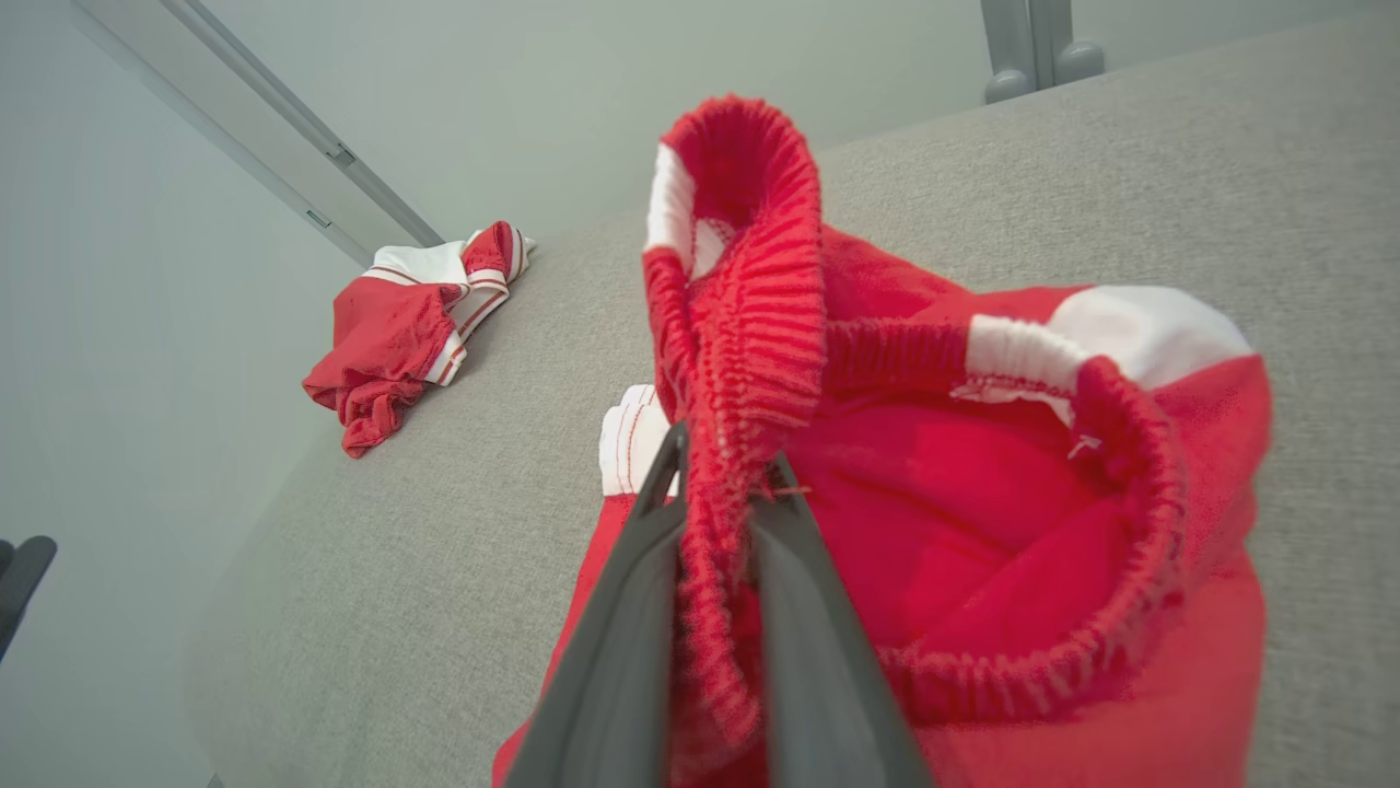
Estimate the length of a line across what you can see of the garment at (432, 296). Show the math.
Real size ≈ 19.6 cm
Opposite edges: (330, 407), (502, 221)
Apparent size = √((502 − 330)² + (407 − 221)²) = 253 px
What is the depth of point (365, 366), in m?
0.37
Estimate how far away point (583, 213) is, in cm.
82.9
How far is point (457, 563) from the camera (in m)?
0.27
